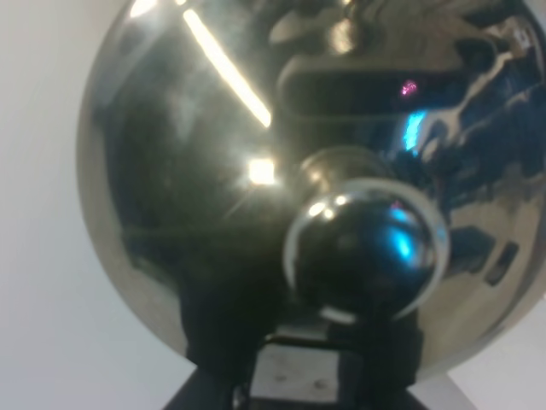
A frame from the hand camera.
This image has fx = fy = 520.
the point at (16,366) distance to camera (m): 0.313
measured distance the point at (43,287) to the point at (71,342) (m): 0.037
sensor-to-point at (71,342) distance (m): 0.317
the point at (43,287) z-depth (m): 0.312
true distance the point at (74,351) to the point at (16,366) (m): 0.034
